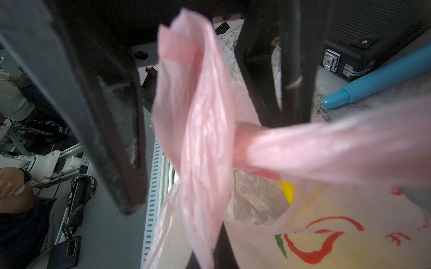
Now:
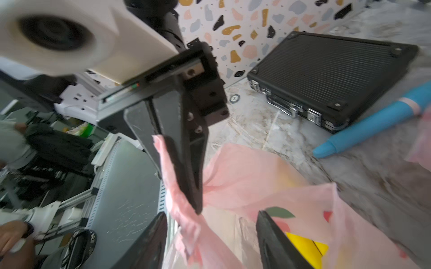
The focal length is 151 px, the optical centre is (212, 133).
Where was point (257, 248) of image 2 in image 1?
[249, 195]
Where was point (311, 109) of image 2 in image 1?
[330, 49]
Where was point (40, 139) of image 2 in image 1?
[34, 91]
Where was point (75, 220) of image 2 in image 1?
[75, 167]
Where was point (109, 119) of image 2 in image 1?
moved
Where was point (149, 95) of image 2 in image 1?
moved
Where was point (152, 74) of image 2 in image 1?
moved
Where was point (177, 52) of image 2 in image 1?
moved
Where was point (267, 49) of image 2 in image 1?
out of view
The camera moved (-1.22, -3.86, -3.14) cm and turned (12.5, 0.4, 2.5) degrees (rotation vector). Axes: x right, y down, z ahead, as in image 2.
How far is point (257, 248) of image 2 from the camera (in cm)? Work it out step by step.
Same point in image 1: (249, 195)
Lens distortion: small, but non-square pixels can throw off triangulation
Estimated depth: about 29.7 cm
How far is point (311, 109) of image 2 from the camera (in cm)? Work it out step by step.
Same point in image 1: (330, 49)
Lens distortion: small, but non-square pixels can throw off triangulation
Estimated depth: about 33.0 cm
